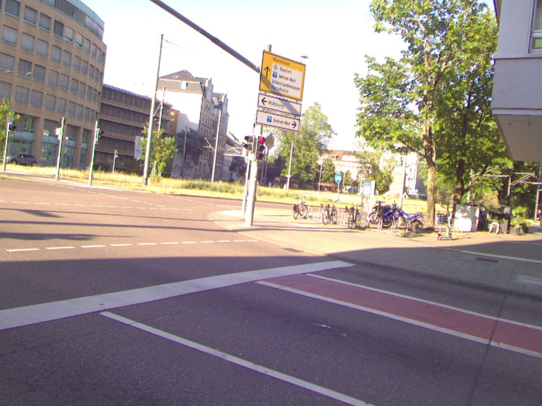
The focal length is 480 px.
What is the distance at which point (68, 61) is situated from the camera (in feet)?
239

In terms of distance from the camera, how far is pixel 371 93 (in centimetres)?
2773

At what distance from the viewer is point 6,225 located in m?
9.68

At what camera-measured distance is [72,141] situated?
78029mm

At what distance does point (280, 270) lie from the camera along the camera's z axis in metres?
9.23

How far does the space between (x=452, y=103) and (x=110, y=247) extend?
76.3 ft

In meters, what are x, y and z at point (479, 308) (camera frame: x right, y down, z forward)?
(3.55, 1.72, 8.46)

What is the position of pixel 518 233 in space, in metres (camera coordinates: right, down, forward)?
(17.04, 1.97, 34.15)

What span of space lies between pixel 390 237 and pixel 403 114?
7625mm

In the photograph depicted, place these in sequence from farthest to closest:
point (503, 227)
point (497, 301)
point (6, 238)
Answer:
1. point (503, 227)
2. point (497, 301)
3. point (6, 238)

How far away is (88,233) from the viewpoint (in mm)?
10147

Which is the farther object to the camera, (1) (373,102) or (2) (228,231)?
(1) (373,102)

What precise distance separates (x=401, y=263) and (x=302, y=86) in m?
7.96

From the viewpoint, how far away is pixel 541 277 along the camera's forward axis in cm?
1258

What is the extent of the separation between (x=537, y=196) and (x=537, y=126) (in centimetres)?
7482

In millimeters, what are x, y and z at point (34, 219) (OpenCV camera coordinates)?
(-5587, 366, 11211)

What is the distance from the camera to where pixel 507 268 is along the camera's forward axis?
45.1 ft

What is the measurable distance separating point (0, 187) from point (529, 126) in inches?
737

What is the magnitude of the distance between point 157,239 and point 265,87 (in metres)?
7.68

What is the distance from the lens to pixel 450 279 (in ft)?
36.4

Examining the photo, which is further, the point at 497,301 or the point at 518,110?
the point at 518,110

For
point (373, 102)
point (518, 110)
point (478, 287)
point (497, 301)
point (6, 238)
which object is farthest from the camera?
point (373, 102)

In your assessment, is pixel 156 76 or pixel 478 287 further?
pixel 156 76
